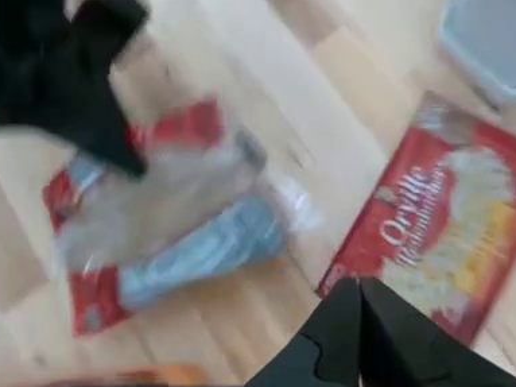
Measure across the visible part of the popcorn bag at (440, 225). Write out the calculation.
Physical size ≈ 9.9 cm
Edge pixels: (374, 190), (512, 263)
Size in the image = √((512 - 374)² + (263 - 190)²) = 156 px
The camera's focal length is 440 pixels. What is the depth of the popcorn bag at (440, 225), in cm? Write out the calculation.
Distance from the camera = focal length × physical size / size in the image = 440 × 9.9 / 156 = 27.9 cm
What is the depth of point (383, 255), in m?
0.28
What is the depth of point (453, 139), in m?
0.29
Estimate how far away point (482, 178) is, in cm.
28.9
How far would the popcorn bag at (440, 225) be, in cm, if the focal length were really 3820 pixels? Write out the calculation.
Distance from the camera = focal length × physical size / size in the image = 3820 × 9.9 / 156 = 242.4 cm
